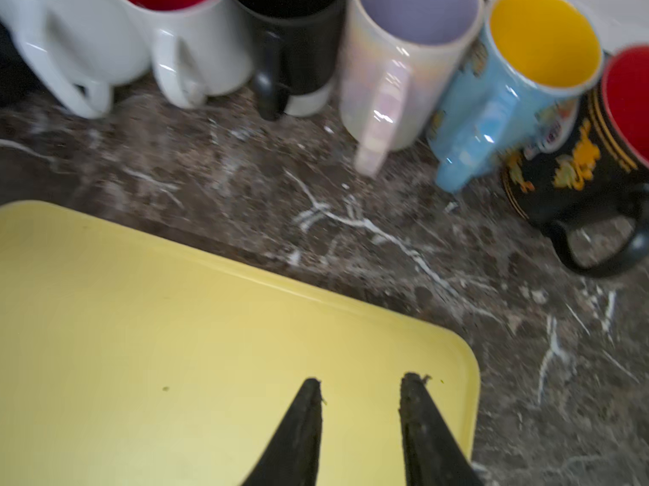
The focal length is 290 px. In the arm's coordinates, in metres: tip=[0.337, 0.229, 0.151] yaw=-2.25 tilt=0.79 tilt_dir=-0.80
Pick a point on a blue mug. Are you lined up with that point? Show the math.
Blue mug: at (506, 107)
Where the gripper would land if lowered straight down: (337, 353)
Gap right in the picture ~ 0.099 m
Gap up in the picture ~ 0.140 m
Picture right, in the arm's axes = (cos(yaw), sin(yaw)) = (cos(-2.25), sin(-2.25)) = (-0.628, -0.778)
Picture up, in the arm's axes = (-sin(yaw), cos(yaw)) = (0.778, -0.628)
Move = gap right * picture right + gap up * picture up = 0.099 * (-0.628, -0.778) + 0.140 * (0.778, -0.628) = (0.047, -0.165) m
New position = tip + move = (0.337, 0.229) + (0.047, -0.165) = (0.384, 0.064) m
Length of the move = sqrt(0.047**2 + (-0.165)**2) = 0.172 m
Lined up (within 0.02 m)? 0.172 >= 0.02, so no
